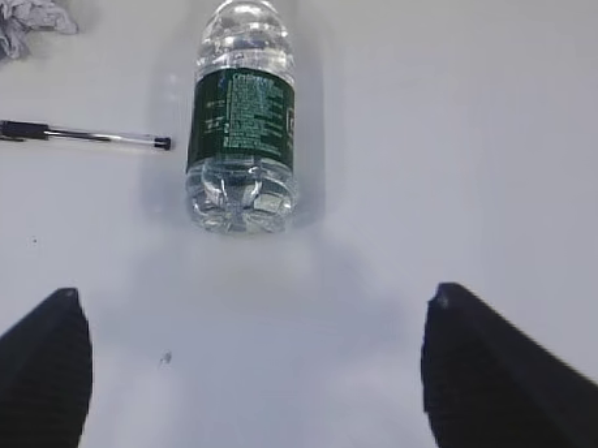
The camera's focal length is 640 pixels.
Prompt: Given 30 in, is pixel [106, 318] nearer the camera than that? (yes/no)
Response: Yes.

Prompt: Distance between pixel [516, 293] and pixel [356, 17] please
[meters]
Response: 0.202

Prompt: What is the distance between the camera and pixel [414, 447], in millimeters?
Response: 340

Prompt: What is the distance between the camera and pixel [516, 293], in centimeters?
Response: 35.9

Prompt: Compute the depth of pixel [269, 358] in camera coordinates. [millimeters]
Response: 358

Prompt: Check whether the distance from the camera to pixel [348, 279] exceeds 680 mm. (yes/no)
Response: No.

